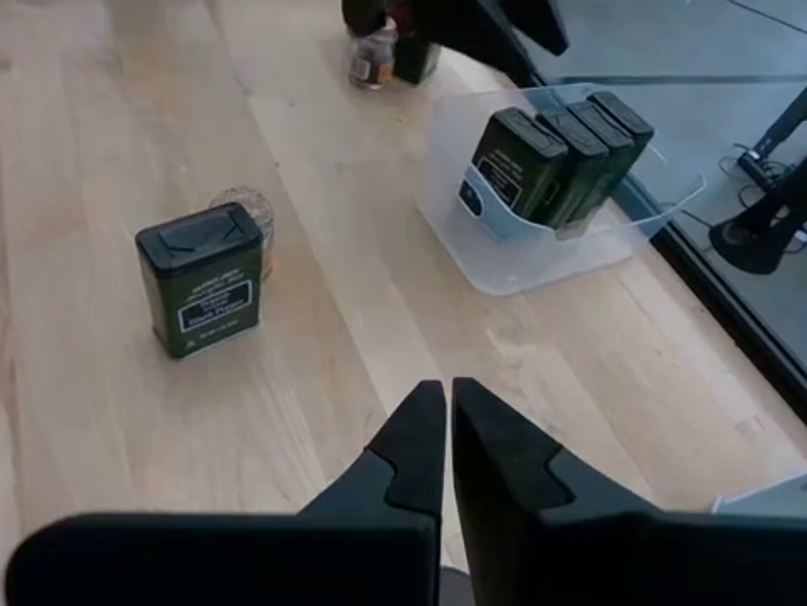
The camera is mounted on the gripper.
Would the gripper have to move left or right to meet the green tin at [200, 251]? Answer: left
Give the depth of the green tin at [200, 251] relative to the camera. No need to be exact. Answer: 0.27m
